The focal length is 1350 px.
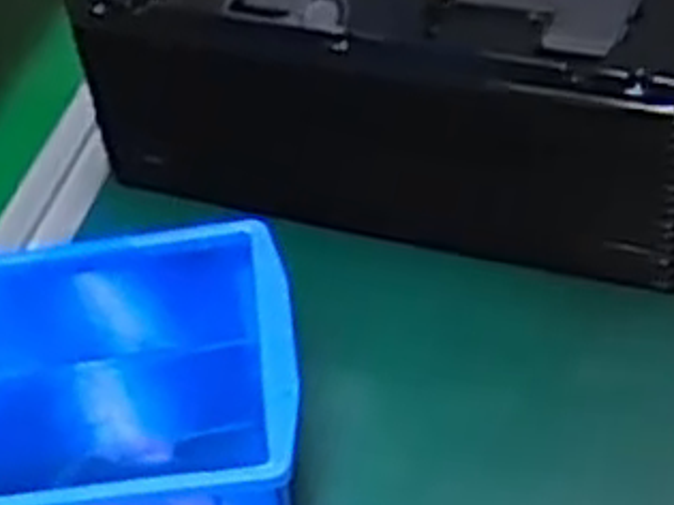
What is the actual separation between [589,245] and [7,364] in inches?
9.87

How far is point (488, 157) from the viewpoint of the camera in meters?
0.56

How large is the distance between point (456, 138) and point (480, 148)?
11mm

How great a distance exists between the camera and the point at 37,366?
57.0 centimetres

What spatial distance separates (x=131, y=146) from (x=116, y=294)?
0.362 ft

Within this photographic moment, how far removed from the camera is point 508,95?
1.764 feet

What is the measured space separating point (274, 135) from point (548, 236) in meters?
0.13

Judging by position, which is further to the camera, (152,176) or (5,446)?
(152,176)

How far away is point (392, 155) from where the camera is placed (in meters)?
0.59

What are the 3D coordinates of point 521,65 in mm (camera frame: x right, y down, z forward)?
(74, -76, 540)

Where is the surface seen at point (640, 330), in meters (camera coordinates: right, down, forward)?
(0.131, 0.033, 0.574)

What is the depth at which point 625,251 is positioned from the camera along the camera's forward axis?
0.57 m

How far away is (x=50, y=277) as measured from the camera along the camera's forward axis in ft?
1.79

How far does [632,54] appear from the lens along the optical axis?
0.53 m

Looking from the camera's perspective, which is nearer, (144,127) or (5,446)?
(5,446)

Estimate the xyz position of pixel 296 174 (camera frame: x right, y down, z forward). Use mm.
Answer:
(-19, -36, 620)

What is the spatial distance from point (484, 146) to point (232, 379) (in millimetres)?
146

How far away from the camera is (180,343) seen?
568 millimetres

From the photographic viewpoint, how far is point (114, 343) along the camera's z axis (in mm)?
567

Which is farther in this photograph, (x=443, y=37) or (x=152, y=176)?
(x=152, y=176)

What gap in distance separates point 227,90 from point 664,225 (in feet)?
0.66
